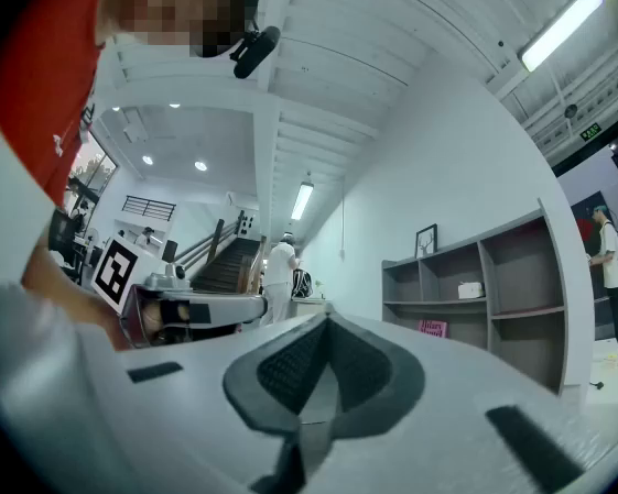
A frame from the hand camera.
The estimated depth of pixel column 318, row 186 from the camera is 2.8 m.
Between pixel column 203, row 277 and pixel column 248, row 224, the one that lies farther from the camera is pixel column 248, row 224.
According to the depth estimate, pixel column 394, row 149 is 1.2 m from the camera.
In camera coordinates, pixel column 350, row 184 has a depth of 2.1 m.
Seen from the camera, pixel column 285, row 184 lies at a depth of 2.9 m.
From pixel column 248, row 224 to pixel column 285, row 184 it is 3.3 m.
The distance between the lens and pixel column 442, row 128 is 0.7 m.
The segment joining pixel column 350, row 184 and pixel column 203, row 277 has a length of 4.5 m.
